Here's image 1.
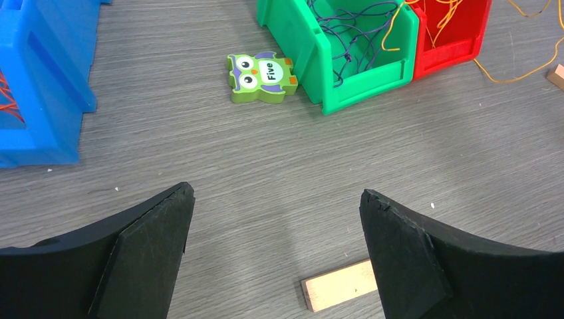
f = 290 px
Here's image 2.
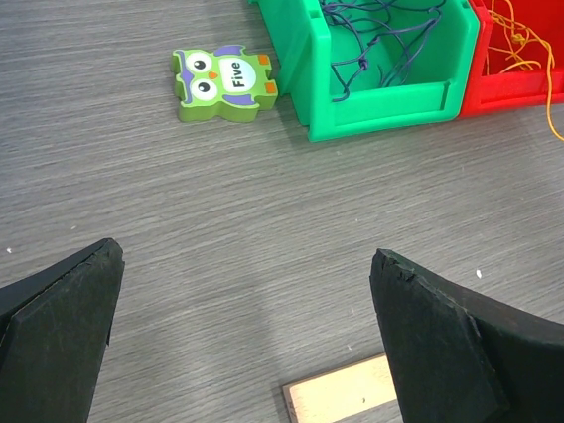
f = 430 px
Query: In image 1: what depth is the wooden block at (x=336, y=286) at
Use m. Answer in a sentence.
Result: In camera coordinates, the wooden block at (x=336, y=286) has a depth of 0.236 m.
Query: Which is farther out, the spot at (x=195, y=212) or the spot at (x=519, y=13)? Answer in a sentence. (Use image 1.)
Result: Ranking the spot at (x=195, y=212) and the spot at (x=519, y=13) by depth, the farther comes out as the spot at (x=519, y=13).
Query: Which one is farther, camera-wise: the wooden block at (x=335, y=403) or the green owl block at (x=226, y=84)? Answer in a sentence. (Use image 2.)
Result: Of the pair the wooden block at (x=335, y=403) and the green owl block at (x=226, y=84), the one farther out is the green owl block.
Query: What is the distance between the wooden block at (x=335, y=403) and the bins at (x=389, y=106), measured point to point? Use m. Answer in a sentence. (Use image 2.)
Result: Between the wooden block at (x=335, y=403) and the bins at (x=389, y=106), the distance is 0.192 m.
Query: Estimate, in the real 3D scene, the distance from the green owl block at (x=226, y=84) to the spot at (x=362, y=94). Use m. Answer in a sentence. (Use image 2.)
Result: A string stretched from the green owl block at (x=226, y=84) to the spot at (x=362, y=94) would measure 0.092 m.
